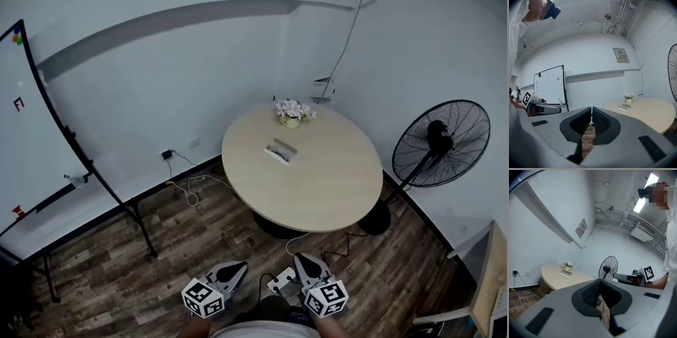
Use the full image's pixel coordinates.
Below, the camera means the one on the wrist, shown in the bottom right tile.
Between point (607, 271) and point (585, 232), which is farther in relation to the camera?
point (585, 232)

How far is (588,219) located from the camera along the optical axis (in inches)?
64.29

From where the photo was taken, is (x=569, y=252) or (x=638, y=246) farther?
(x=638, y=246)

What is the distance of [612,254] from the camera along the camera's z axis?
1.977 meters

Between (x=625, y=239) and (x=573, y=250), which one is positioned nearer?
(x=573, y=250)

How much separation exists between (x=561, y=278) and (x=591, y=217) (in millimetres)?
2202

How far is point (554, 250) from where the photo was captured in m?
1.082

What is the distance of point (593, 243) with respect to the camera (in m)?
2.205

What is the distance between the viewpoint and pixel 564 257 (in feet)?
4.585

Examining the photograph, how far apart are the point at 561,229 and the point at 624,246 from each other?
2369 millimetres

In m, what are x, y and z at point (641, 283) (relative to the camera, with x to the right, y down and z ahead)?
(0.178, 0.116, 0.119)

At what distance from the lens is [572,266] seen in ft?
3.060

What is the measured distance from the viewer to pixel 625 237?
2.039 meters

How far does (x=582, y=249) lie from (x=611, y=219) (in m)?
2.082

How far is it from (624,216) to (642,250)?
6.206 ft

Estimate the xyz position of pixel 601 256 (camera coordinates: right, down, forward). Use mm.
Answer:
(331, 117, 2022)

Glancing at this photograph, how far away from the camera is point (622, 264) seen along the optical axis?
1812mm
